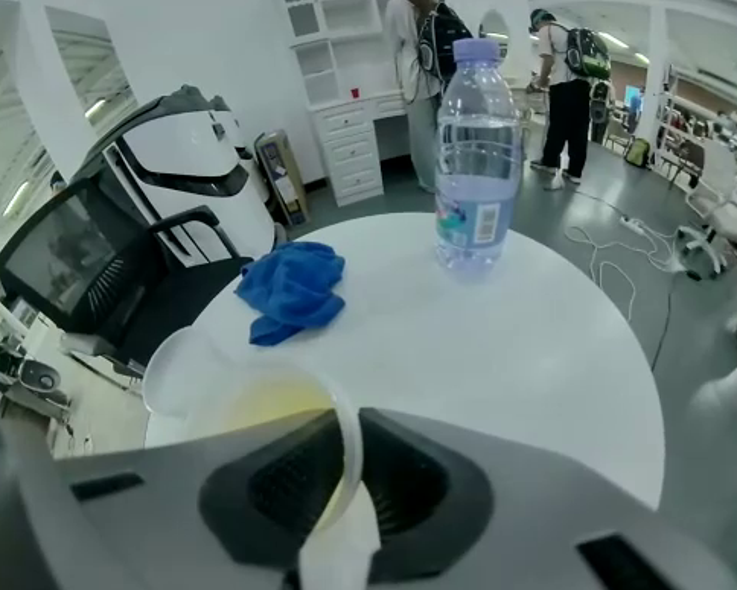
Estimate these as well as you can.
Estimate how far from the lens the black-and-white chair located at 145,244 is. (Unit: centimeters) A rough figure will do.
roughly 65cm
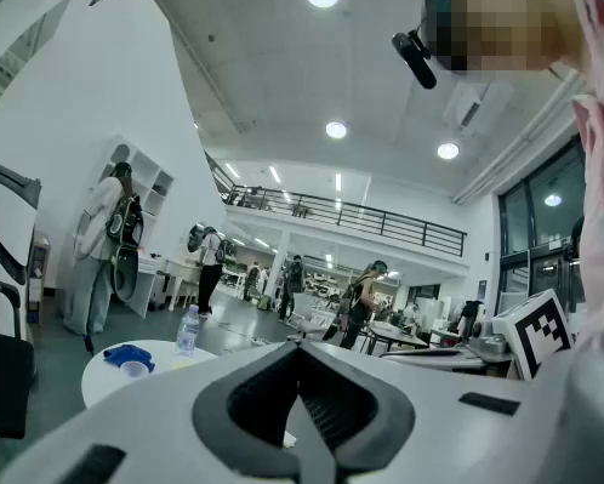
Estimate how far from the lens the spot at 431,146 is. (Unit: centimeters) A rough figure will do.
roughly 463cm
